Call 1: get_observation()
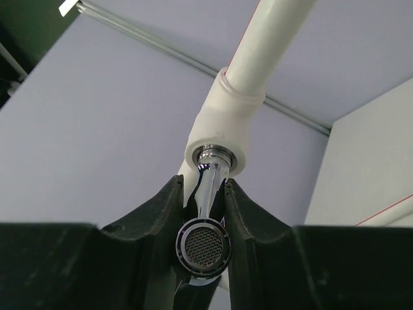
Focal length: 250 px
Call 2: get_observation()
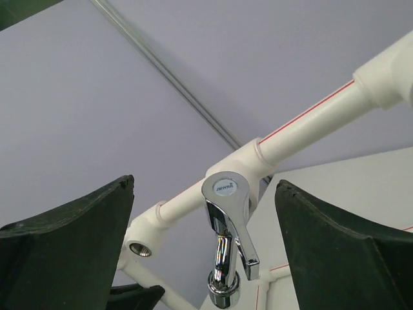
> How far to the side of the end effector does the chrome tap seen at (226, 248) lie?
Right 1.6 cm.
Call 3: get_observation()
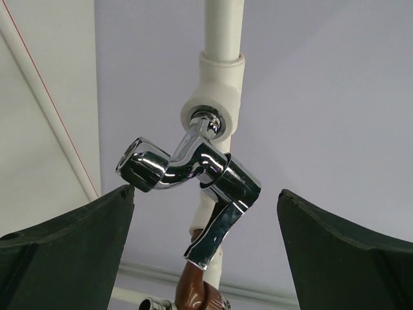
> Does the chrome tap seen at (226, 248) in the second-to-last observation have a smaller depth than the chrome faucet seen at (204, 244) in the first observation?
No.
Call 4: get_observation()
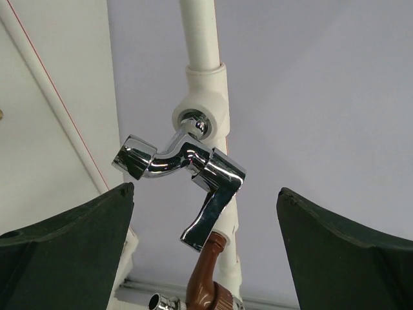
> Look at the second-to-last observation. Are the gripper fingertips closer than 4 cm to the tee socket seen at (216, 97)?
No.
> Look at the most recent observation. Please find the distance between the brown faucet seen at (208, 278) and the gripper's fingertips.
Approximately 14.5 cm.
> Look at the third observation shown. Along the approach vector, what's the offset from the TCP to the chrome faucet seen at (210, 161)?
Approximately 0.9 cm.
